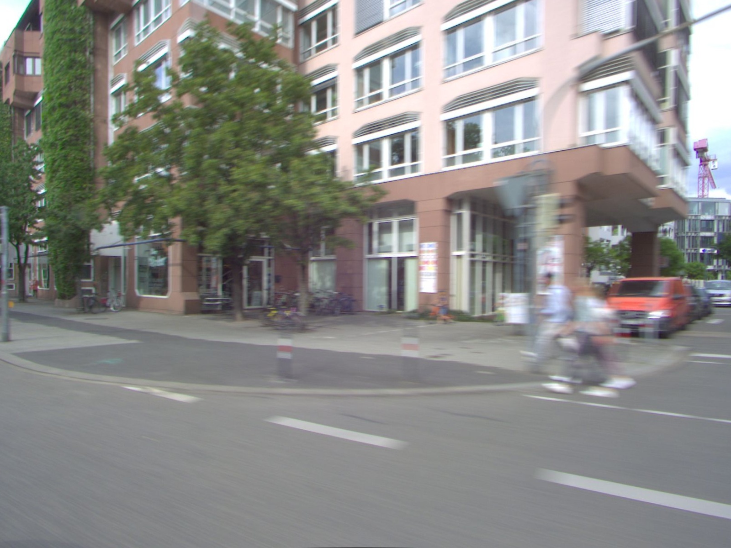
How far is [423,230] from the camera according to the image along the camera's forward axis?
19.1 m

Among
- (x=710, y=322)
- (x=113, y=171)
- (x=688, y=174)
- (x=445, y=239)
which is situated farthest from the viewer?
(x=688, y=174)

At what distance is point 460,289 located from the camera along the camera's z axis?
750 inches

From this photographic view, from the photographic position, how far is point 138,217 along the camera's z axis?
14270 mm

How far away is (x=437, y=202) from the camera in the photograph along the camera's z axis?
18651 mm

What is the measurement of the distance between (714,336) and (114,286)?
27.2 m

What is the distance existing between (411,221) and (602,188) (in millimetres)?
8047

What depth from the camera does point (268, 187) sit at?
41.2 feet

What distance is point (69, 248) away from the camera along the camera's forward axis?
20.0m

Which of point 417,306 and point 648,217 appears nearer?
point 417,306

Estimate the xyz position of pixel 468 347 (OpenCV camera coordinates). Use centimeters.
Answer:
(253, 174, 1101)

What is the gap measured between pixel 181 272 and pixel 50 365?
38.3 ft

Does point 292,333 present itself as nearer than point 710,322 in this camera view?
Yes

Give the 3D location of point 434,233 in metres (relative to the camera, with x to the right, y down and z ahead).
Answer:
(2.84, -1.61, 18.70)

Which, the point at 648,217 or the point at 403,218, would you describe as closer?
the point at 403,218

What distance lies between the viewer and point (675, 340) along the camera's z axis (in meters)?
13.6

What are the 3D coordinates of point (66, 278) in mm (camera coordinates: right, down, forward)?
(-16442, 218, 24341)

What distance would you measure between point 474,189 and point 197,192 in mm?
10241

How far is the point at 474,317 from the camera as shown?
18.9 meters

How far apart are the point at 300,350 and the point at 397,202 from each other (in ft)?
38.9

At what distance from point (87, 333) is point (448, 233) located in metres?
13.3

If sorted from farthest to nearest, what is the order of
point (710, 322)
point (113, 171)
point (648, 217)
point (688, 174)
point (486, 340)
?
point (688, 174), point (648, 217), point (710, 322), point (113, 171), point (486, 340)

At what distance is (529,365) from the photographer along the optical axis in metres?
8.76
